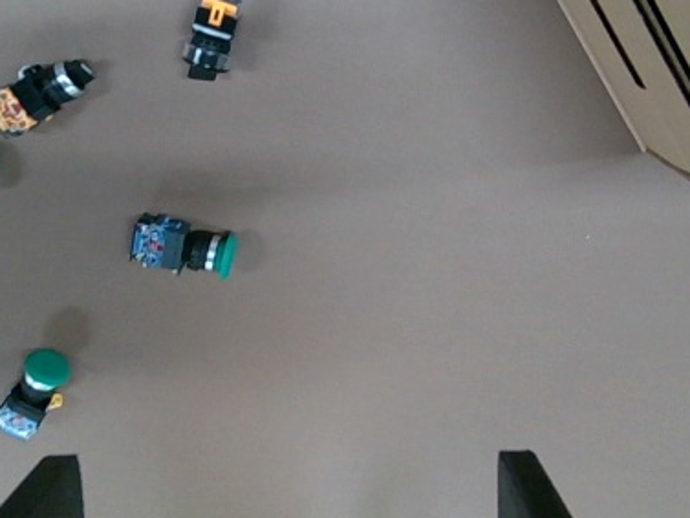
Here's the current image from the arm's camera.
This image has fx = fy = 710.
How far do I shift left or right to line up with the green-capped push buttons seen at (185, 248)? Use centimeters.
10.4 to the left
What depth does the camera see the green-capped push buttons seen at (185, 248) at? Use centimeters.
55.6
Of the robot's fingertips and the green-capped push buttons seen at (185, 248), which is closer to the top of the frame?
the green-capped push buttons seen at (185, 248)
